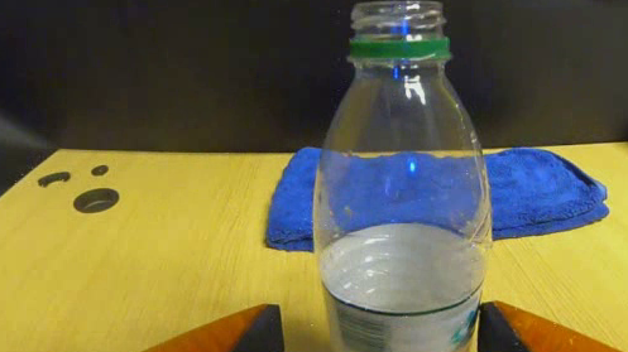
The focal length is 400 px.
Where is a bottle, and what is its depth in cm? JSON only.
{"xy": [401, 183], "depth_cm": 11.6}
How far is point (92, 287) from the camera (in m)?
0.251
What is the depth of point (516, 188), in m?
0.417
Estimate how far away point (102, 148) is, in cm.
46.9
